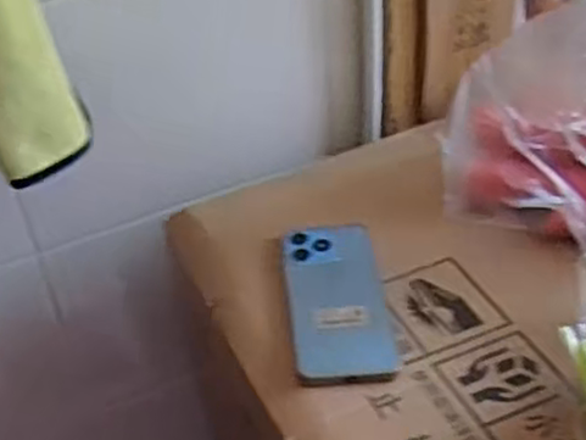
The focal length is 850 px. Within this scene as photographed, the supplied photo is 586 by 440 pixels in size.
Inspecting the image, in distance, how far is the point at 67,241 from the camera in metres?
0.83

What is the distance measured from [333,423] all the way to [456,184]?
0.802 feet

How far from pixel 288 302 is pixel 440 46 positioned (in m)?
0.34

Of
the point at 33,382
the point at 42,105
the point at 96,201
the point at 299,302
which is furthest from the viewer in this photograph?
the point at 33,382

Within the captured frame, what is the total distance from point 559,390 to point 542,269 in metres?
0.12

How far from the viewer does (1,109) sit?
579 millimetres

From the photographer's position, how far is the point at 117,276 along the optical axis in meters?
1.64

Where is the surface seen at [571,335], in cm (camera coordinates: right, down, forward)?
(17.9, 7.4, 55.6)

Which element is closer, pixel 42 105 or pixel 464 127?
pixel 42 105

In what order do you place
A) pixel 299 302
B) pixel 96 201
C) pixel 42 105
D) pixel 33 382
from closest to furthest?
1. pixel 42 105
2. pixel 299 302
3. pixel 96 201
4. pixel 33 382

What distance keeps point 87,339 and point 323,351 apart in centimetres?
109.2

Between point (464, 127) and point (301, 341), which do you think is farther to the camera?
point (464, 127)

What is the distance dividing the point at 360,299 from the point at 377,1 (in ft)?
1.02

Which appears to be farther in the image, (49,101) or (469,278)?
(469,278)

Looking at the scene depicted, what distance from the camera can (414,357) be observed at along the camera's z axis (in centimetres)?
64.1

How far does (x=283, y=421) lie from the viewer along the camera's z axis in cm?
59.8

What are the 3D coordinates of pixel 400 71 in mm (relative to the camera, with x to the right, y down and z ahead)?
(109, -152, 870)

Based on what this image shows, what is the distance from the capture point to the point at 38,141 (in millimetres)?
609

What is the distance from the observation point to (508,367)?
0.64 m

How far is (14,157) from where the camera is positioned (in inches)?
23.47

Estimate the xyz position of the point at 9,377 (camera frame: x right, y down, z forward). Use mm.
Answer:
(-520, 288, 1529)

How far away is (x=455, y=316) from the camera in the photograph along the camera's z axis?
67.6 cm

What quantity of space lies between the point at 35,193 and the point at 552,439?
491mm
